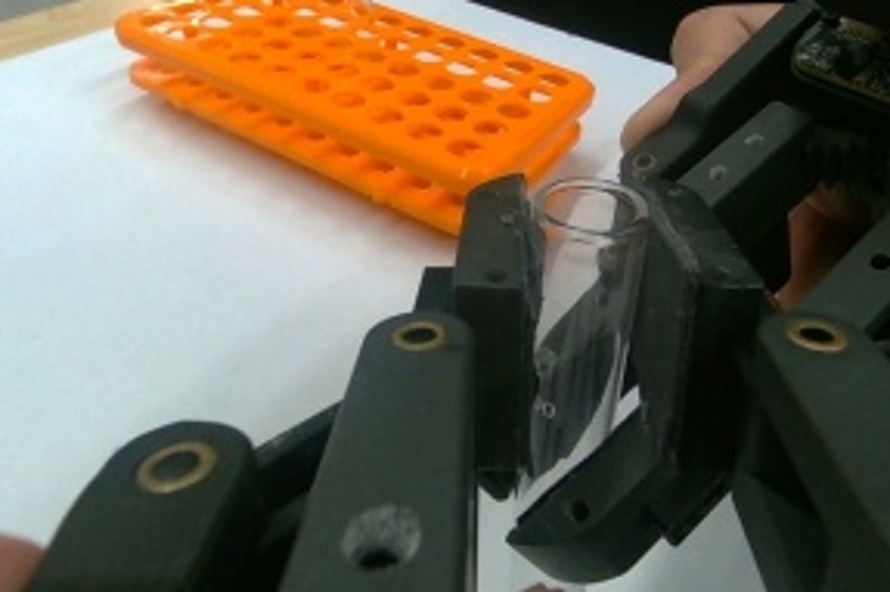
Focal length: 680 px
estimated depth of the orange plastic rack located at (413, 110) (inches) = 12.7
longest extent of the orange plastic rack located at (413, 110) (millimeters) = 246
